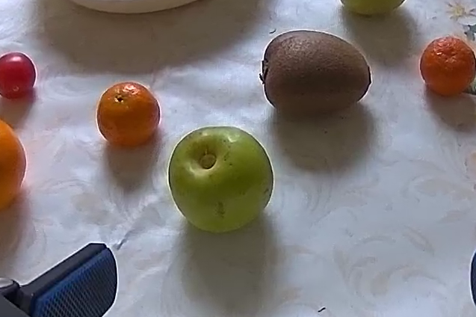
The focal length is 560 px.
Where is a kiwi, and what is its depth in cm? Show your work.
Position in the image: (312, 74)
Endpoints: (261, 73), (370, 73)
Span in pixels = 370 − 261 = 109 px
Actual span ≈ 6.3 cm
Depth = focal length × actual span ÷ span in pixels = 560 × 6.3 ÷ 109 = 32.4 cm
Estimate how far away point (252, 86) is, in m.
0.351
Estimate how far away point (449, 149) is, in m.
0.322
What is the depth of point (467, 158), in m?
0.318
